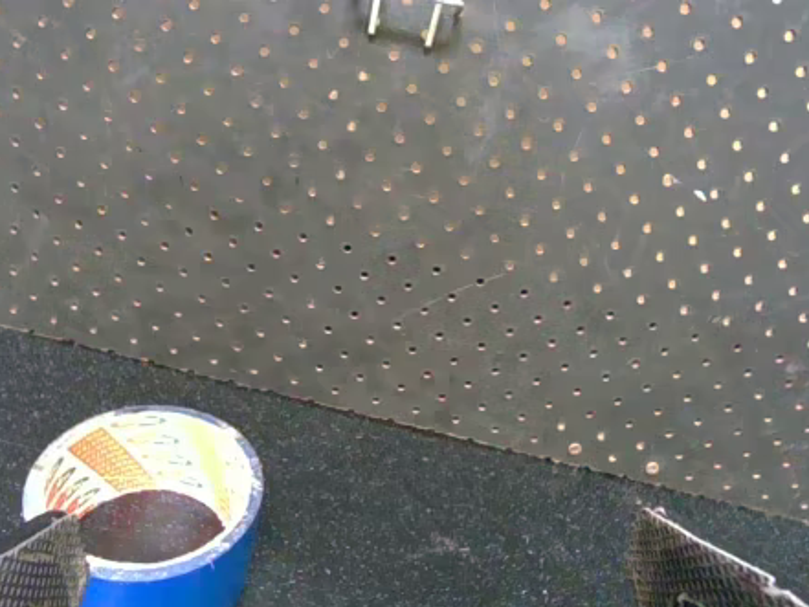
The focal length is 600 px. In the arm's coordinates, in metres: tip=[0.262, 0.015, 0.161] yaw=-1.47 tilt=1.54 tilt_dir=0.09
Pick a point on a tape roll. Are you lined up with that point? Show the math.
Tape roll: at (145, 523)
Where the gripper would land if it went straight down: below the image
Gap right in the image ≈ -0.067 m
Gap up in the image ≈ 0.123 m
Image right, in the arm's axes = (cos(yaw), sin(yaw)) = (cos(-1.47), sin(-1.47)) = (0.101, -0.995)
Image up, in the arm's axes = (-sin(yaw), cos(yaw)) = (0.995, 0.101)
Move = gap right * image right + gap up * image up = -0.067 * (0.101, -0.995) + 0.123 * (0.995, 0.101) = (0.116, 0.079) m
New position = tip + move = (0.262, 0.015) + (0.116, 0.079) = (0.378, 0.094) m
Distance to move = sqrt(0.116^2 + 0.079^2) = 0.140 m
Lined up (within 0.02 m)? 0.140 >= 0.02, so no
